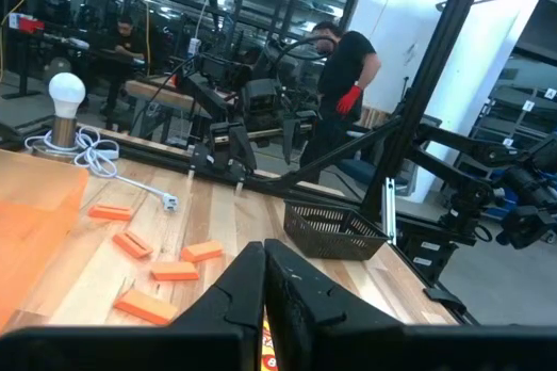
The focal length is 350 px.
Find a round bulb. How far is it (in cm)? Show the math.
Location: (67, 89)
Endpoints: (67, 73), (67, 117)
Apparent span = 117 - 73 = 44 px
True span: about 7.7 cm
Distance = focal length * true span / apparent span = 350 * 7.7 / 44 = 61.2 cm
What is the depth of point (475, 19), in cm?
339.3
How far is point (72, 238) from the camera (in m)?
0.418
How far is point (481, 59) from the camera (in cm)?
345.1
